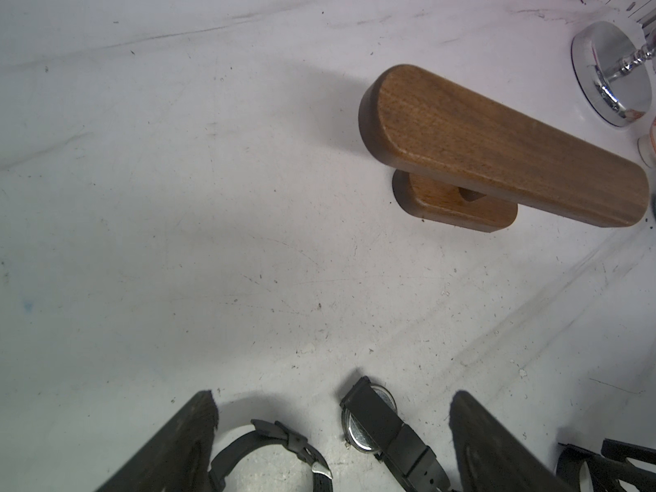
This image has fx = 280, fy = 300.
Is it more than 45 centimetres from the camera to the surface at x=221, y=142? Answer yes or no.
=> no
I want to know how far the buckled watch @ x=281, y=443 is from the camera. (in cm)
=> 15.2 centimetres
Which is more close to camera, the silver-backed watch @ x=371, y=422 or the surface at x=409, y=336?
=> the silver-backed watch @ x=371, y=422
Estimate depth: the surface at x=468, y=406. (in cm)
=> 8.3 centimetres
